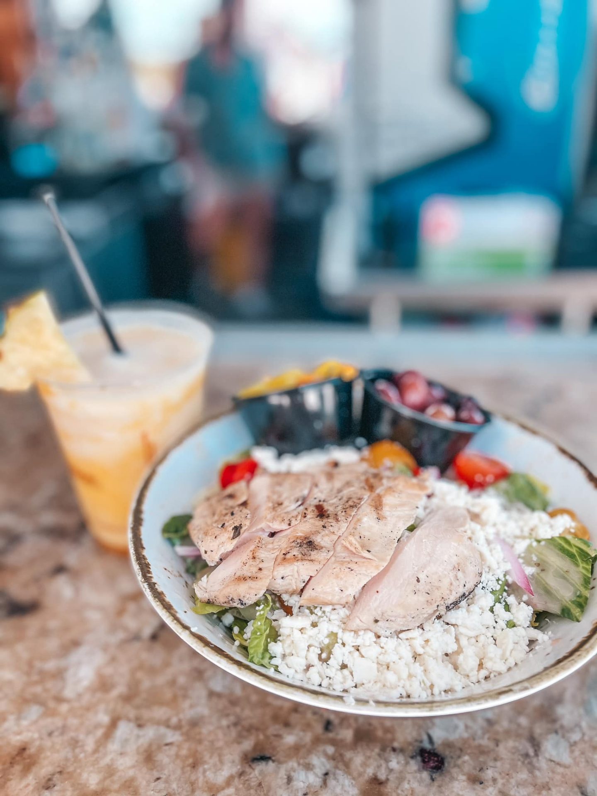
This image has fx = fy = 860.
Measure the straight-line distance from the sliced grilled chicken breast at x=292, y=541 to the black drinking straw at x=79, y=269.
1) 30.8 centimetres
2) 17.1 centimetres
2

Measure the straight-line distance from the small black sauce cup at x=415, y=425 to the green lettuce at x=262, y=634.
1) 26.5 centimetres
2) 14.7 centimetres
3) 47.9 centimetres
2

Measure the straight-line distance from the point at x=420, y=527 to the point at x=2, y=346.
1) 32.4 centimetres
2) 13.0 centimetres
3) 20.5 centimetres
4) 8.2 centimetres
3

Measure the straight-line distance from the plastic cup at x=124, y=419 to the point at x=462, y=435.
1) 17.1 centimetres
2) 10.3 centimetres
1

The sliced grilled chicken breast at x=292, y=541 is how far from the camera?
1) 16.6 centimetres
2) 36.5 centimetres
2

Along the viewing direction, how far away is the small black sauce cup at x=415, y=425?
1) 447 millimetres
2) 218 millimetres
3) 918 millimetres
1

